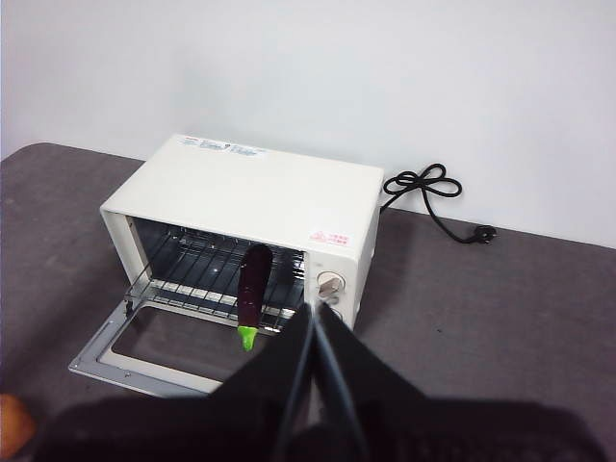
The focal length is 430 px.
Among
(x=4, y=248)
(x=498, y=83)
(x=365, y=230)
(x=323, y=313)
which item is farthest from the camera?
(x=4, y=248)

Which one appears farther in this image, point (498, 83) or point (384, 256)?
point (384, 256)

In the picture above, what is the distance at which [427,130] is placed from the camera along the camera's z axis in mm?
802

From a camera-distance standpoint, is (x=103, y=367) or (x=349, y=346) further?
(x=103, y=367)

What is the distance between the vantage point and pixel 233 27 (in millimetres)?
779

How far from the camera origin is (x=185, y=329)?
68.5cm

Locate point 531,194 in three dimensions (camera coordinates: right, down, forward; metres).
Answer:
(0.412, -0.066, 0.831)

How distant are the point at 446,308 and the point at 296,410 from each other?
2.248ft

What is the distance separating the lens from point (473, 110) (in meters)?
0.76

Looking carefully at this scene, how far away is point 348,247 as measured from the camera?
53.9cm

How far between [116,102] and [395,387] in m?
1.03

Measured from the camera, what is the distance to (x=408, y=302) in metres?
0.74

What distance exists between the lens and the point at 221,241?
776mm

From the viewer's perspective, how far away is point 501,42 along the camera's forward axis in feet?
2.22

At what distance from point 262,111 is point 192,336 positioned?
1.503 feet

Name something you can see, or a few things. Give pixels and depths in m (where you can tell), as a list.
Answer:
- eggplant (254,278): 0.614 m
- cable (423,183)
- oven (261,183): 0.641 m

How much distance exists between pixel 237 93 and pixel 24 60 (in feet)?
1.64

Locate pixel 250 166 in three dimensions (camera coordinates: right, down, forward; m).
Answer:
(-0.101, -0.099, 0.674)
